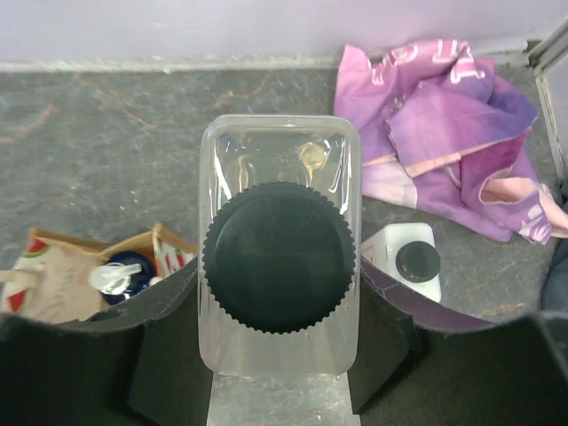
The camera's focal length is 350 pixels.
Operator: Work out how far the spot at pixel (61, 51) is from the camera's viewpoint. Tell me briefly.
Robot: The camera is separated from the spot at pixel (61, 51) by 0.516 m.
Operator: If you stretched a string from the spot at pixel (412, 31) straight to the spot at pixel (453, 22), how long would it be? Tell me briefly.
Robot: From the spot at pixel (412, 31) to the spot at pixel (453, 22) it is 0.058 m.
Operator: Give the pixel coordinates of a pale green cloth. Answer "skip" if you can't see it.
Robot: skip
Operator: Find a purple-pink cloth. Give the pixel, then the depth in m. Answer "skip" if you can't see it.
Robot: (445, 115), 0.458 m
